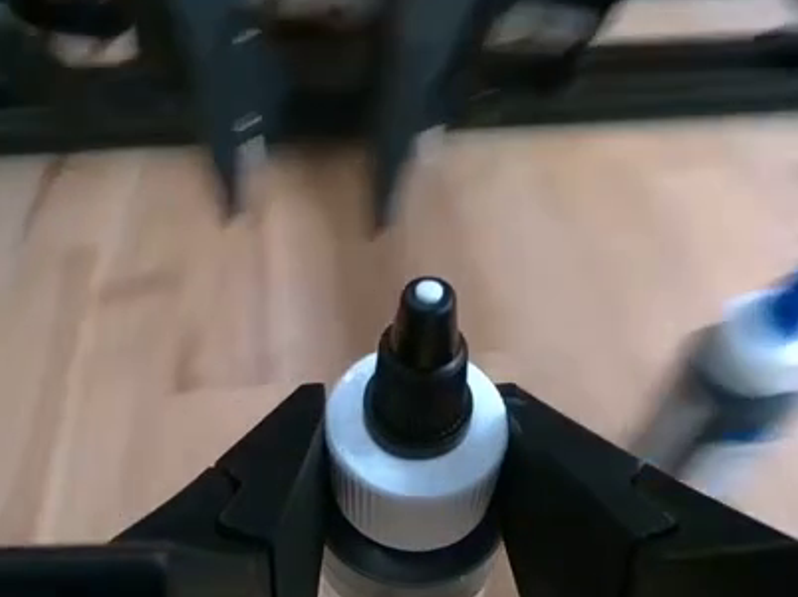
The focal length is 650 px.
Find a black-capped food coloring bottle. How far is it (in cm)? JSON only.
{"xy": [413, 417], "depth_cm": 8.8}
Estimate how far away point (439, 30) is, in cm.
16.8
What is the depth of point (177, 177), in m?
0.373
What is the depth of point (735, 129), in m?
0.413
